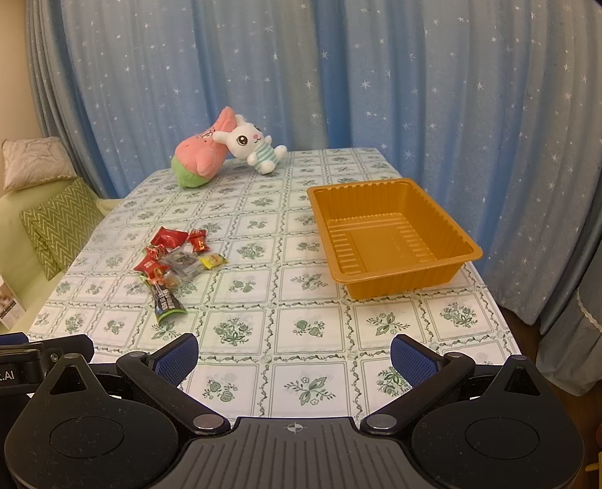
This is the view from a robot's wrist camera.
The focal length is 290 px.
Weighing point (261, 106) against point (342, 190) for camera distance, the nearer is point (342, 190).
Looking through the camera, point (133, 348) is about 13.8 in away.
The real-world distance between point (261, 106) and point (99, 330) is approximately 35.6 in.
Looking at point (75, 220) and point (539, 189), the one further back is point (75, 220).
For point (92, 100) versus point (99, 330), the deeper object is point (92, 100).
Straight-line distance, point (75, 220) to point (342, 190): 51.3 in.
